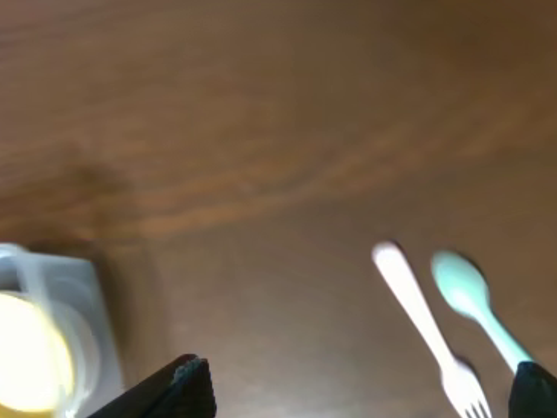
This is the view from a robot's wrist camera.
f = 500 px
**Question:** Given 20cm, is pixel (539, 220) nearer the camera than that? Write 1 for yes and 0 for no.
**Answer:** 0

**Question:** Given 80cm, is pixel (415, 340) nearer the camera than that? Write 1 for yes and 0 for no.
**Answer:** 1

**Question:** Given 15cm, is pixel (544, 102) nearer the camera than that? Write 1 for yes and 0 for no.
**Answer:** 0

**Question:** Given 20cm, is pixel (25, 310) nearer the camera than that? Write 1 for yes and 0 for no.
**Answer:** 0

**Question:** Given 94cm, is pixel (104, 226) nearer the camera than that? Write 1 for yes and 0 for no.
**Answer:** 1

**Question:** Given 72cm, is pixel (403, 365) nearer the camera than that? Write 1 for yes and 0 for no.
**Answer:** 1

